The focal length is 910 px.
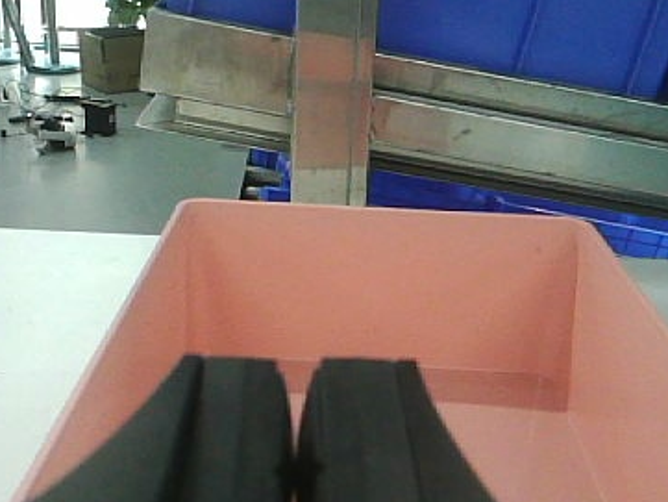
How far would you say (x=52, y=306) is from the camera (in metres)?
0.581

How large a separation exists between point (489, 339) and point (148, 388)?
207mm

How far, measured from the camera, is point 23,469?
43.3 centimetres

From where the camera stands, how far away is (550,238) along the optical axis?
0.510m

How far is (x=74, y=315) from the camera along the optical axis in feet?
1.873

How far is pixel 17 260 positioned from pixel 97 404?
359 mm

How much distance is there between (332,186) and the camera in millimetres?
719

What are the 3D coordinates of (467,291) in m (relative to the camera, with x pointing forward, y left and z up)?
(0.520, -0.076, -0.023)

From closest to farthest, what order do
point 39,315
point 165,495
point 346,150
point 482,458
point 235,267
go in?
point 165,495 < point 482,458 < point 235,267 < point 39,315 < point 346,150

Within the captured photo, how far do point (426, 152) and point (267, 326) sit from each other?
0.899 ft

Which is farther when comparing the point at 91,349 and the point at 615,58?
the point at 615,58

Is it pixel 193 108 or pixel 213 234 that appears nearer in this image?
pixel 213 234

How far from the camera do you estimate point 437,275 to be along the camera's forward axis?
0.515m

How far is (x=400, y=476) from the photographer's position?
0.089 m

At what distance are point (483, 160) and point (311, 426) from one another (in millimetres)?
668

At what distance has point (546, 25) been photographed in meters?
0.769

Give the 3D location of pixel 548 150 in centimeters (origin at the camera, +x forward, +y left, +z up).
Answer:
(75.2, -17.6, 8.2)

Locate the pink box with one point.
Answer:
(543,488)
